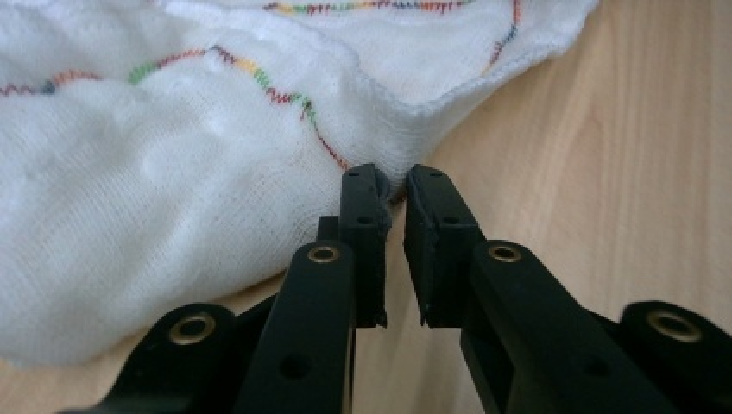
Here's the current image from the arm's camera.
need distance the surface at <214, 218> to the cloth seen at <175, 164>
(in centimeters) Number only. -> 2.6
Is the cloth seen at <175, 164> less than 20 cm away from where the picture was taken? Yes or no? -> Yes.
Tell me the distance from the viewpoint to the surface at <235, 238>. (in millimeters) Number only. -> 108
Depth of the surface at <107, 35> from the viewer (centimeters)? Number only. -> 14.9
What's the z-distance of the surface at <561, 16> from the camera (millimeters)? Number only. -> 143
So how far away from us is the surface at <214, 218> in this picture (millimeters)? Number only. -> 108
